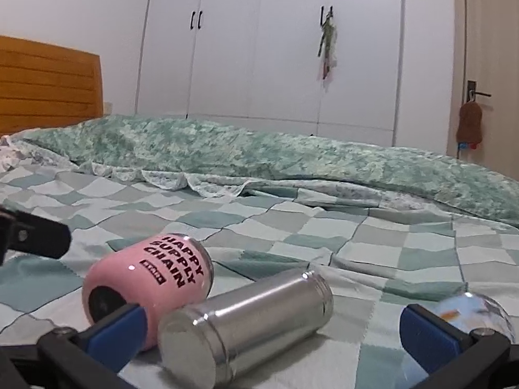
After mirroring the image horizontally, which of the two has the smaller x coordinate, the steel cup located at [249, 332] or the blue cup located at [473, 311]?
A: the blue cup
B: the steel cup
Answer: A
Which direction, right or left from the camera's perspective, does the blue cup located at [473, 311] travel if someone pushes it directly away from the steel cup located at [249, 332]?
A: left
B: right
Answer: B
